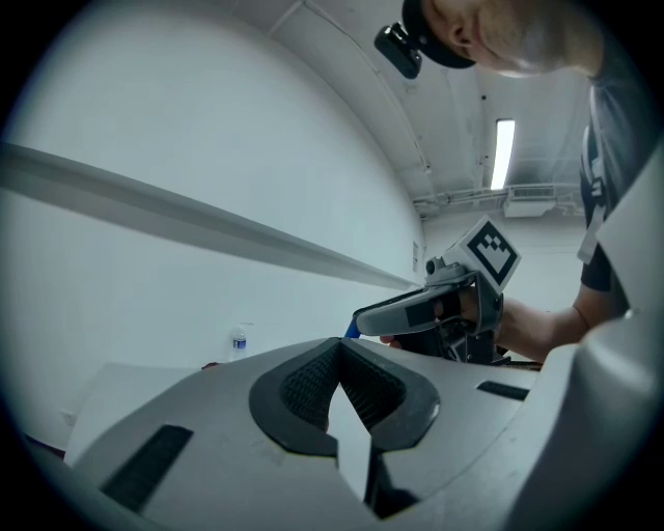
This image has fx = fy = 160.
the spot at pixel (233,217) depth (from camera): 579 millimeters.
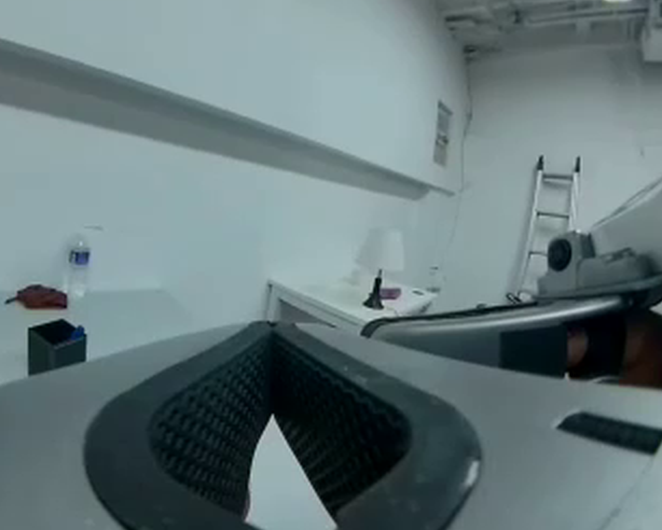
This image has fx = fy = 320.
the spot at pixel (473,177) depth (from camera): 3381 millimeters.
